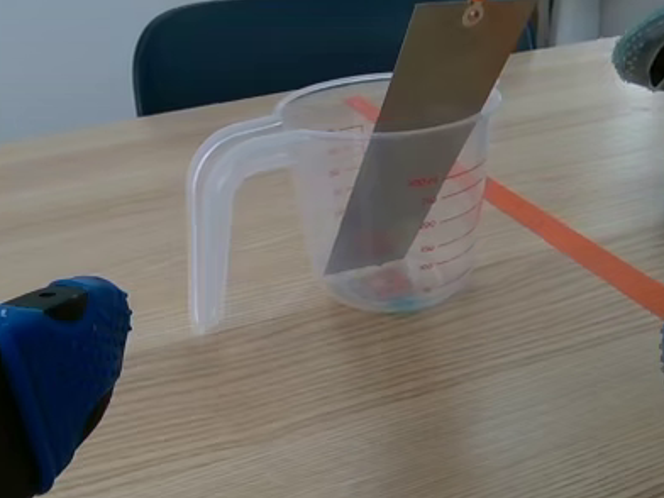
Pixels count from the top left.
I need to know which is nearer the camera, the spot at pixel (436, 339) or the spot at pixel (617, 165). the spot at pixel (436, 339)
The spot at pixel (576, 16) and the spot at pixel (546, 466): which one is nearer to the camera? the spot at pixel (546, 466)
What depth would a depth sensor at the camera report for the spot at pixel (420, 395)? approx. 24.8 cm
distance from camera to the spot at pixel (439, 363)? approx. 26.5 cm
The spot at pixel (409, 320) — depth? approx. 29.4 cm
